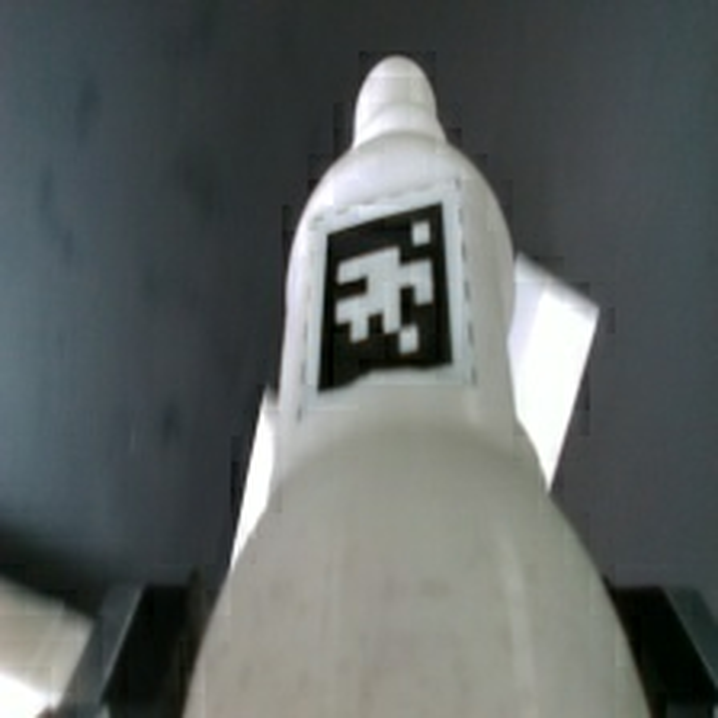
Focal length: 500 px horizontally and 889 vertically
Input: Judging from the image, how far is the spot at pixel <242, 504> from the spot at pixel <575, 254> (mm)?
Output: 151
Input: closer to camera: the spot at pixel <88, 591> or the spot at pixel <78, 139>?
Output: spot at pixel <78, 139>
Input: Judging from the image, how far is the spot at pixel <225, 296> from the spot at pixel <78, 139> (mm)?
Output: 62
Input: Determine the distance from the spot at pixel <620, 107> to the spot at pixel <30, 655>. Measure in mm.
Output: 262
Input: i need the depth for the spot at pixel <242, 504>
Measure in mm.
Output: 217
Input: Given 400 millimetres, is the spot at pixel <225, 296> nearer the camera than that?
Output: yes
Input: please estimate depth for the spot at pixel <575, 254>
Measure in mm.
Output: 207
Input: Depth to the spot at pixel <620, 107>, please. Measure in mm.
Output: 199
